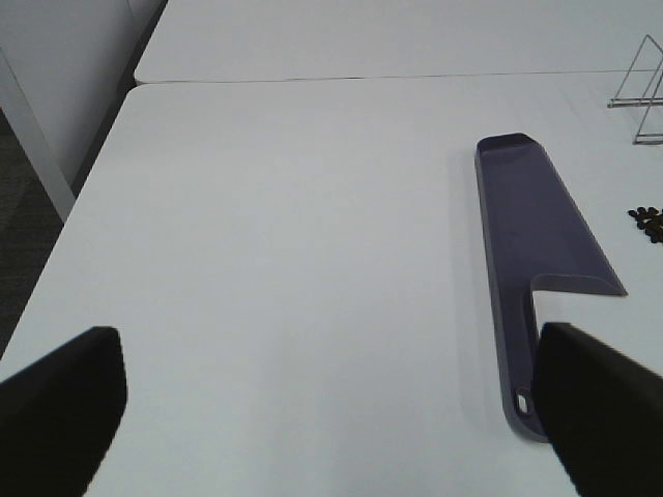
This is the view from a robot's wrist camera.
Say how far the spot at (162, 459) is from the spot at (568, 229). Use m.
Estimated: 0.395 metres.
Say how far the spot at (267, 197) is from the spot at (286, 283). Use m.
Estimated: 0.110 metres.
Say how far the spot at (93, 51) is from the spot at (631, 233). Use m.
Estimated: 0.666 metres.
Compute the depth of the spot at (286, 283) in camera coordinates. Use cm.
Depth: 45.0 centimetres.
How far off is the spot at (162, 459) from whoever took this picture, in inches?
Looks like 14.0 inches.
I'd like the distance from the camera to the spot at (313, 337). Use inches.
It's 16.3 inches away.
